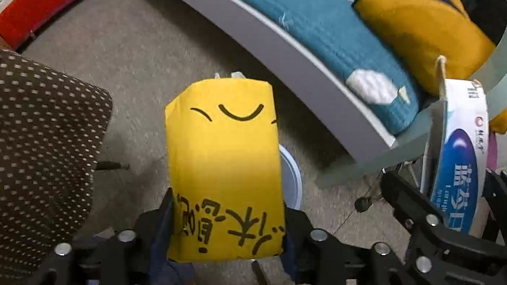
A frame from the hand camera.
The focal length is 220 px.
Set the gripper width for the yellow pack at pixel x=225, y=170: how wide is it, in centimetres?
roughly 5.0 centimetres
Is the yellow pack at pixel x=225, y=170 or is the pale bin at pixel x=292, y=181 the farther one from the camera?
the pale bin
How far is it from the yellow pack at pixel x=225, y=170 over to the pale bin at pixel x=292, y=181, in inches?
roughly 16.8 inches
